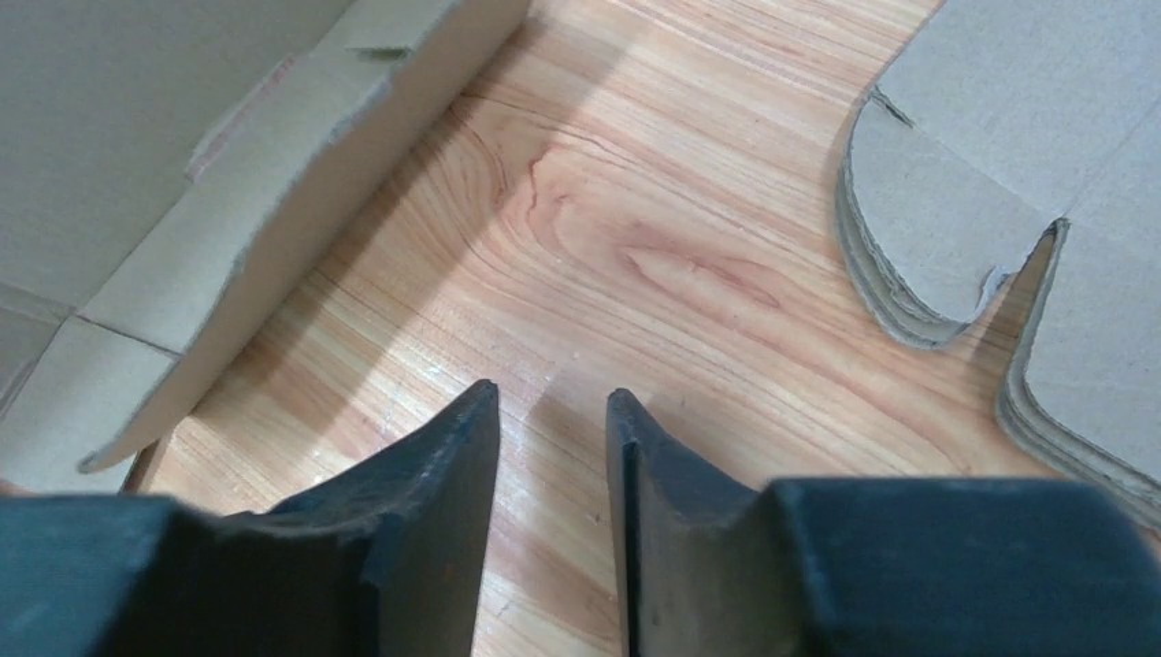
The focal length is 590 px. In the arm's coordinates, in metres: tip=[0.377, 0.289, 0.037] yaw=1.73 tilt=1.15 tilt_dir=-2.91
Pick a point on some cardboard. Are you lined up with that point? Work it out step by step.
Cardboard: at (215, 119)
Going straight down, the gripper lands at: (567, 407)
Gap right in the picture ≈ -0.122 m
Gap up in the picture ≈ 0.100 m
Picture right, in the arm's axes = (cos(yaw), sin(yaw)) = (cos(1.73), sin(1.73)) = (-0.159, 0.987)
Picture up, in the arm's axes = (-sin(yaw), cos(yaw)) = (-0.987, -0.159)
Move = gap right * picture right + gap up * picture up = -0.122 * (-0.159, 0.987) + 0.100 * (-0.987, -0.159) = (-0.079, -0.136) m
Goal = tip + move = (0.377, 0.289) + (-0.079, -0.136) = (0.298, 0.153) m
Distance to move = sqrt((-0.079)^2 + (-0.136)^2) = 0.157 m
Lined up (within 0.02 m)? 0.157 >= 0.02, so no
